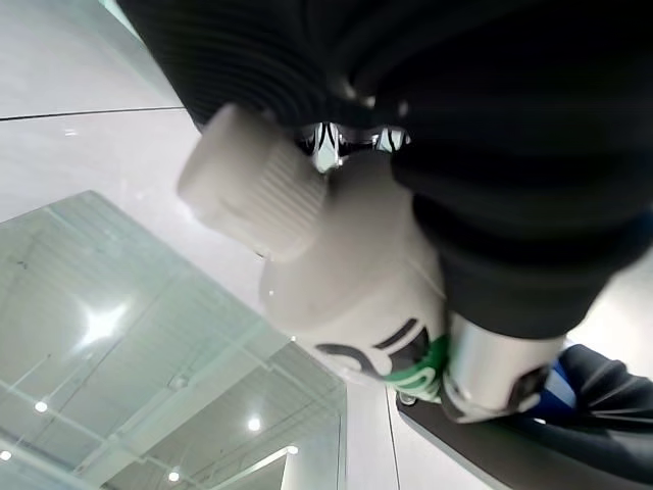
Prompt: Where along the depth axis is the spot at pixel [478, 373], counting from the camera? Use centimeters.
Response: Around 9.7 cm.

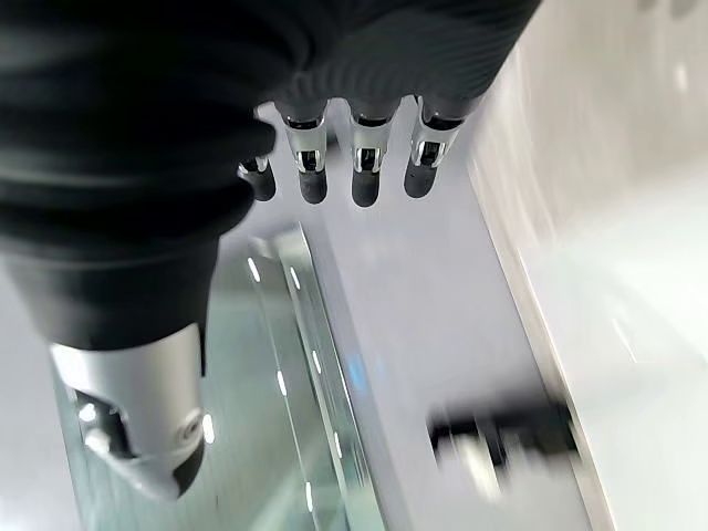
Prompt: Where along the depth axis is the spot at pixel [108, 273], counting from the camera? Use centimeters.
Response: Around 6.1 cm.

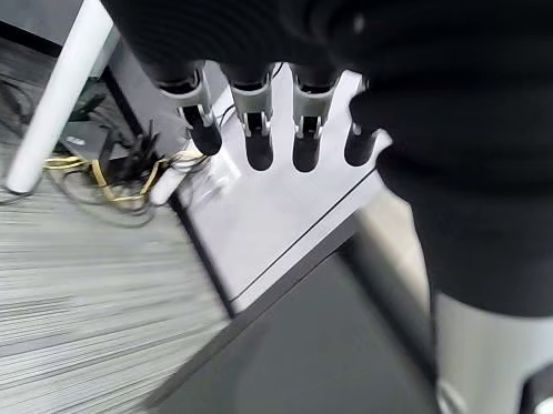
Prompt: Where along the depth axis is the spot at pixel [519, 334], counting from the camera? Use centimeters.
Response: Around 6.8 cm.

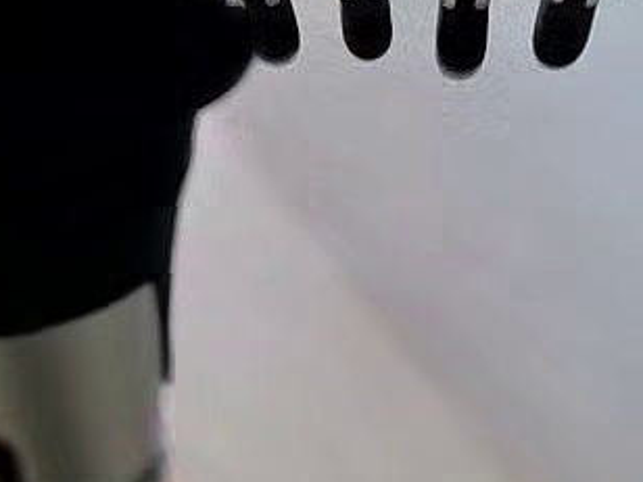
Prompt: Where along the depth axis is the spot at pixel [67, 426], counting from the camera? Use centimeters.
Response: Around 6.7 cm.

